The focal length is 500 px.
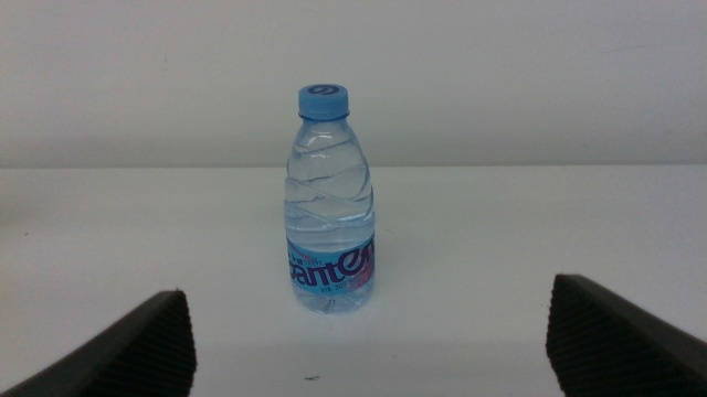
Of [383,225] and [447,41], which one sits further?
[447,41]

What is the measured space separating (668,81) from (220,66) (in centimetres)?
51.4

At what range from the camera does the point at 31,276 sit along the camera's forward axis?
415mm

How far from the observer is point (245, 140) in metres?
0.618

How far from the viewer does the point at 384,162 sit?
0.629 metres

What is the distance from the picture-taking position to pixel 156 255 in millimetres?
439

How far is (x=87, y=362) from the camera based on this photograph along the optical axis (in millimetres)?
90

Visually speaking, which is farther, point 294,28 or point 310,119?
point 294,28

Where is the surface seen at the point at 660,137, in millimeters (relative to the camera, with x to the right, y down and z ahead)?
(380, -77, 607)

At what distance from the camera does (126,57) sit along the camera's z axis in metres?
0.572

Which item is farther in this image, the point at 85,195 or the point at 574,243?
the point at 85,195

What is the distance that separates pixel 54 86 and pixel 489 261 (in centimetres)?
52.7

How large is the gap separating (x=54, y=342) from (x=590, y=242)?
1.437 ft

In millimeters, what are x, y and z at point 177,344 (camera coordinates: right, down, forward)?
(-39, 33, 115)

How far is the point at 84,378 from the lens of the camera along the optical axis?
0.281 ft

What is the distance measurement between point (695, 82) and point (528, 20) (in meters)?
0.213

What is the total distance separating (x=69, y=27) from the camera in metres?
0.555

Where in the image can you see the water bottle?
[329, 210]
